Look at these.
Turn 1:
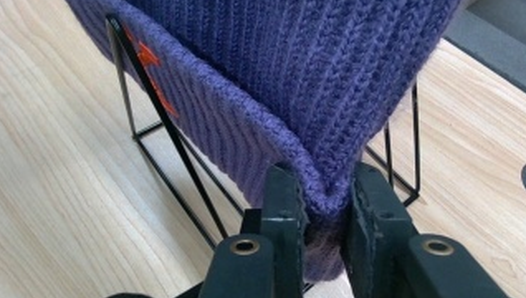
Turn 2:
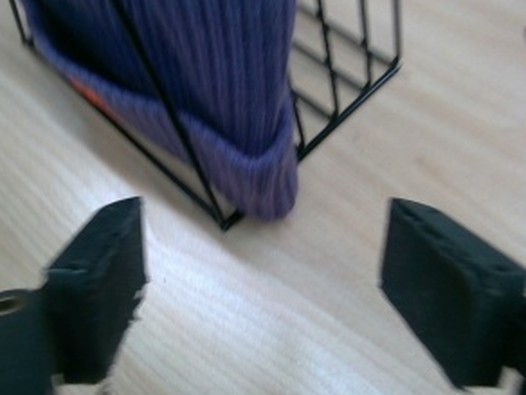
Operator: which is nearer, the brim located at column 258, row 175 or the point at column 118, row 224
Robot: The point at column 118, row 224.
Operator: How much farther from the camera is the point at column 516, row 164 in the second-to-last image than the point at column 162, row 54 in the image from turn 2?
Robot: 17.5 centimeters.
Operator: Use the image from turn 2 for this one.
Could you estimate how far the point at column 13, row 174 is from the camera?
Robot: 20.4 centimeters.
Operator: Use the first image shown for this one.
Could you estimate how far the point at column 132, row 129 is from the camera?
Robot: 32.0 centimeters.
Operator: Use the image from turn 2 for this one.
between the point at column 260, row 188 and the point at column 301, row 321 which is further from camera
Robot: The point at column 301, row 321.
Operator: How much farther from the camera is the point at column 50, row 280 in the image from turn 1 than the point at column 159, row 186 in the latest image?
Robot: 4.7 centimeters.
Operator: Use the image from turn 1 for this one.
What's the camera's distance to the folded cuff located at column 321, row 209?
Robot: 7.9 centimeters.
